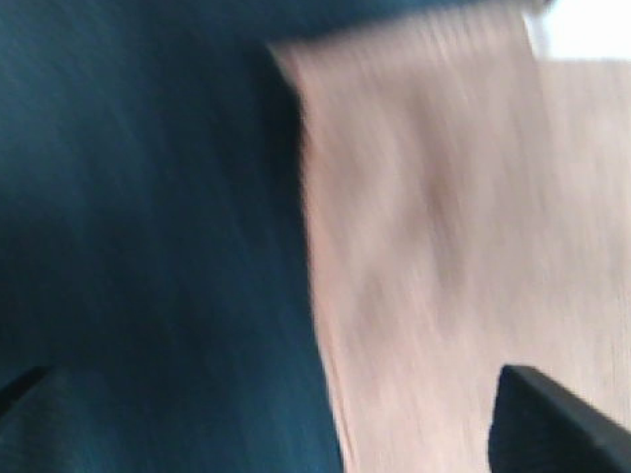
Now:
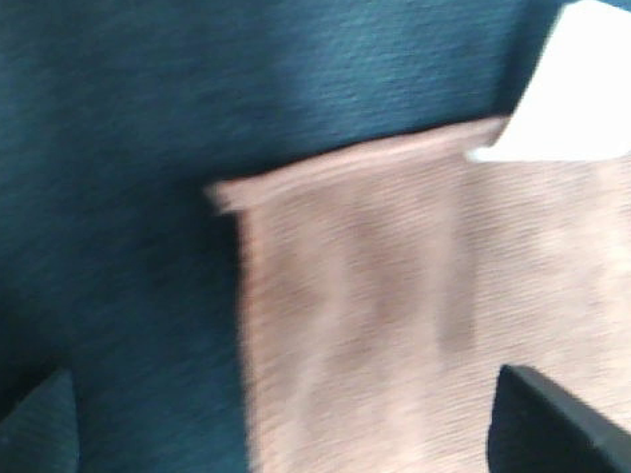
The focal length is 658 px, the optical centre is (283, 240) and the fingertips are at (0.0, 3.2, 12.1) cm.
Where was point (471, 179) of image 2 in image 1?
[523, 63]
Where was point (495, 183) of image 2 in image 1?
[547, 72]
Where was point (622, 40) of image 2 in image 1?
out of view
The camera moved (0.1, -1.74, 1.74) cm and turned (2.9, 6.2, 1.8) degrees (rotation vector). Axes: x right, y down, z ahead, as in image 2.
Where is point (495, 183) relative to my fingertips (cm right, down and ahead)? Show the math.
Match in image 1: (547, 72)
Lens distortion: small
Without the rotation = (547, 72) rotated by (-2.9, -6.2, -1.8) degrees = (460, 106)
Disparity in y = 106 − 183 = -77 px
Pixels from centre = 106 − 240 = -134 px
Depth = (focal length × move down − pixels from centre × move ahead) ÷ disparity = (658 × (-1.74) − (-134) × 1.74) ÷ (-77) = (-1144.92 − (-233.16)) ÷ (-77) = -911.76 ÷ (-77) = 11.8 cm
Right of the camera = (x − centre x) × depth ÷ focal length = (495 − 283) × 11.8 ÷ 658 = 3.8 cm
Down from the camera = (y − centre y) × depth ÷ focal length = (183 − 240) × 11.8 ÷ 658 = -1.0 cm
From the fingertips = (right, down, depth) − fingertips = (3.8, -1.0, 11.8) − (0.0, 3.2, 12.1) = (3.8, -4.2, -0.3) cm
Would closing now pinch that exact spot? no
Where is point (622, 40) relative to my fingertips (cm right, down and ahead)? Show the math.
Match in image 1: out of view, so can't triangulate
Depth by eye ≈ 11.7 cm
Right of the camera = (x − centre x) × depth ÷ focal length = (622 − 283) × 11.7 ÷ 658 = 6.0 cm
Down from the camera = (y − centre y) × depth ÷ focal length = (40 − 240) × 11.7 ÷ 658 = -3.6 cm
From the fingertips = (right, down, depth) − fingertips = (6.0, -3.6, 11.7) − (0.0, 3.2, 12.1) = (6.0, -6.8, -0.4) cm
Would closing now pinch that exact spot? no
